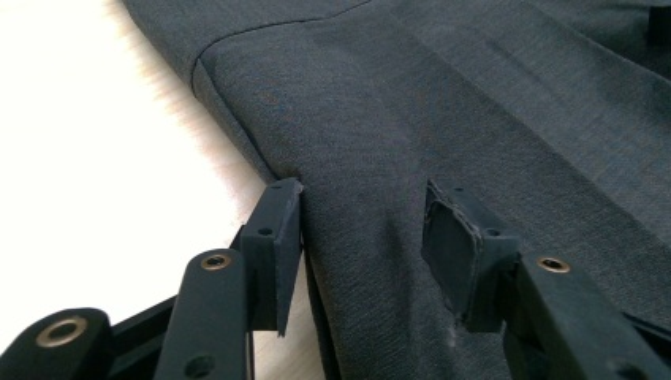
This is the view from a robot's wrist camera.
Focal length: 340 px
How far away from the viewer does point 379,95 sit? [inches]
6.2 inches
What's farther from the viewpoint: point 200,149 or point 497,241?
point 200,149
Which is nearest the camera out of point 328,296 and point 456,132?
point 328,296
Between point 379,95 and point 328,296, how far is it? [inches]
3.9 inches
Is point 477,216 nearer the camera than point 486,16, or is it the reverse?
point 477,216
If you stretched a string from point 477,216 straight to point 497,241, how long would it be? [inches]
0.4 inches
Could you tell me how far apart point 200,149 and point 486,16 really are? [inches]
6.6 inches
